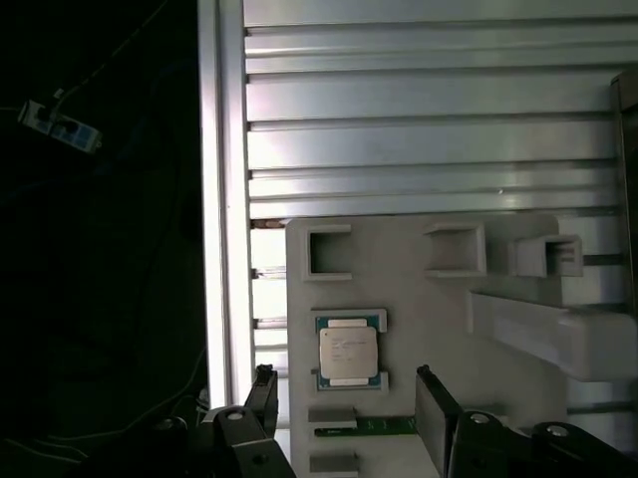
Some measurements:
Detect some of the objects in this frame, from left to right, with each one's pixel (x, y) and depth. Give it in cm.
white power strip: [86, 138]; 113.0 cm
green RAM module: [388, 425]; 29.2 cm

